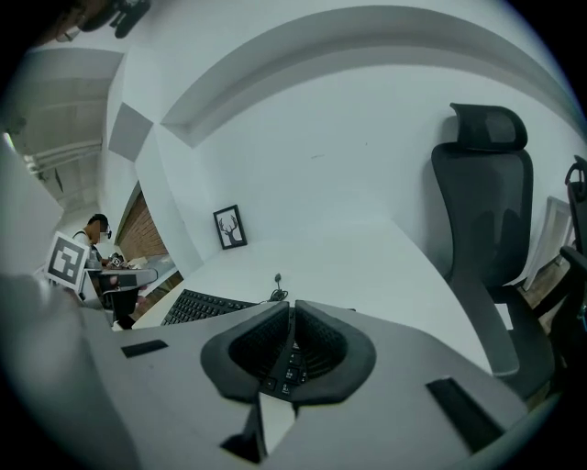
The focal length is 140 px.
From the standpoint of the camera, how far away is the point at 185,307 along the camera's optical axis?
0.275 m

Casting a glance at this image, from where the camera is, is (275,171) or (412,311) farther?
(275,171)

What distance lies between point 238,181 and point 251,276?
0.428 m

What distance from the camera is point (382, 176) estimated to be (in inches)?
16.49

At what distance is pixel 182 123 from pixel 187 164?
236 millimetres

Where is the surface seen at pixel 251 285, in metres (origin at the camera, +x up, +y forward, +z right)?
(-0.139, 0.342, -0.109)

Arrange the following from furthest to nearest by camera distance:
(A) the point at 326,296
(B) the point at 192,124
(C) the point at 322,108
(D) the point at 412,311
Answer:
(B) the point at 192,124 → (C) the point at 322,108 → (A) the point at 326,296 → (D) the point at 412,311

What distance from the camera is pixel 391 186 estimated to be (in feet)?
1.382

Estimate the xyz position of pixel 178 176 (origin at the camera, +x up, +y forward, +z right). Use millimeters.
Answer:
(255, 506, -530)

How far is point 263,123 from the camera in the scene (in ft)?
1.479

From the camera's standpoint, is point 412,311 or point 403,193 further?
point 403,193

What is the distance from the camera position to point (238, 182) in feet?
1.899

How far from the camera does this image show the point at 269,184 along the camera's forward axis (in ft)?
1.792

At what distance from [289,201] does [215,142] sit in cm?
45.1

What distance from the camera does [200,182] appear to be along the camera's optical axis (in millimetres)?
613

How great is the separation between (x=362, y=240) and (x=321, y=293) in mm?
216

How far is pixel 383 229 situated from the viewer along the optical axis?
15.82 inches

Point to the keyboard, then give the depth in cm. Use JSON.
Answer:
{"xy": [198, 307], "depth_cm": 26.4}
